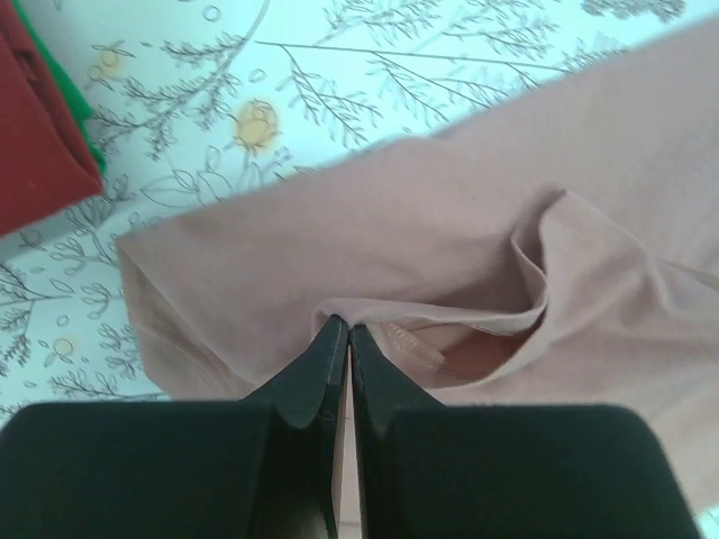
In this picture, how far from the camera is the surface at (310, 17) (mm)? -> 182
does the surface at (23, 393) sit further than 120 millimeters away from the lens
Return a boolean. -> True
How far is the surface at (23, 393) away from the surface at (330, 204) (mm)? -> 182
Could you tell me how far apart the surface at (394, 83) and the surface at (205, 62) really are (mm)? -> 81
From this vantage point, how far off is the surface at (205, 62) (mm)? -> 186
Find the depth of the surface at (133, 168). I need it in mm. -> 195
